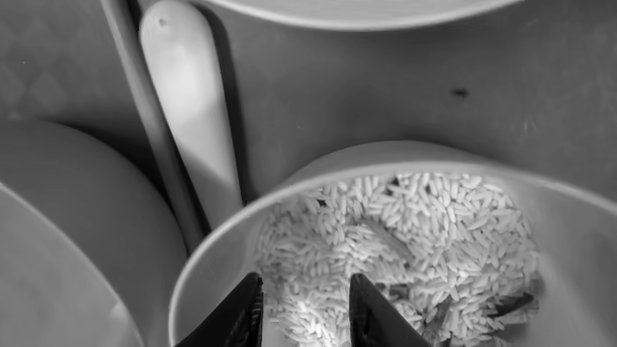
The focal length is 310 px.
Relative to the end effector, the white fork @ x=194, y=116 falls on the left.
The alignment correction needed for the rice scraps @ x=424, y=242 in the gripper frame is 3.9 centimetres to the right and 0.8 centimetres up.
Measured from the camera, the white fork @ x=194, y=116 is 9.7 centimetres away.
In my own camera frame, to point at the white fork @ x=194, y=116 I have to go up.
